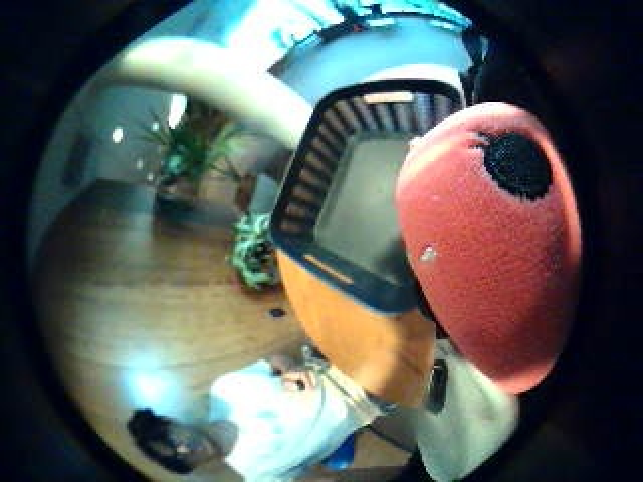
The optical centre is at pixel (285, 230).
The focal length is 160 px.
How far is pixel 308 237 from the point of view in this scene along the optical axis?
1.309 ft
